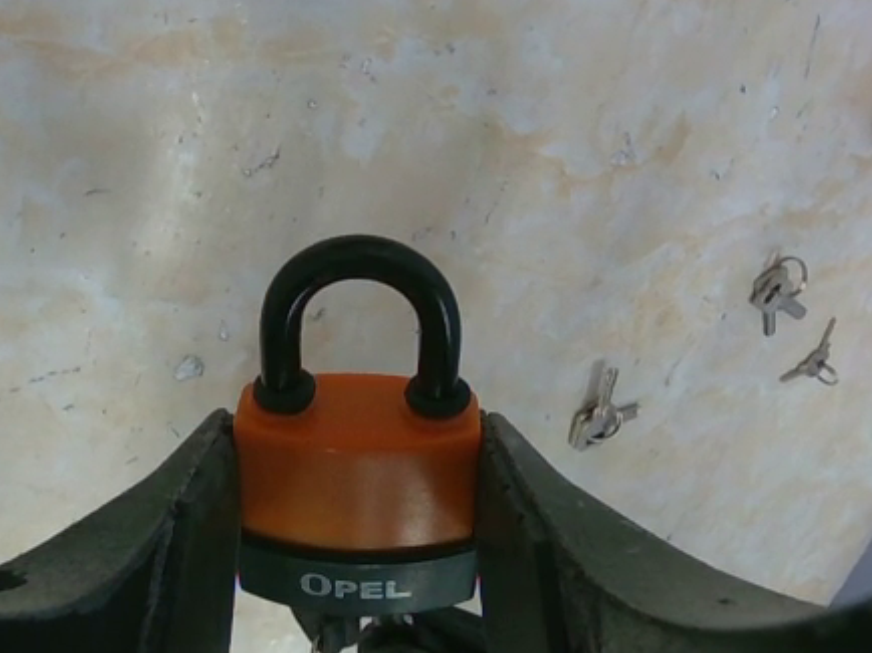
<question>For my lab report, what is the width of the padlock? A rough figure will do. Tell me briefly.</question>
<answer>The span of the padlock from edge to edge is 4 centimetres.</answer>
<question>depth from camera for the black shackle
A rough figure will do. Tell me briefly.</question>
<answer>The camera sees the black shackle at a depth of 12 centimetres.</answer>
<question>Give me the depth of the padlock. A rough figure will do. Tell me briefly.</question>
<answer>Relative to the camera, the padlock sits at a depth of 13 centimetres.</answer>
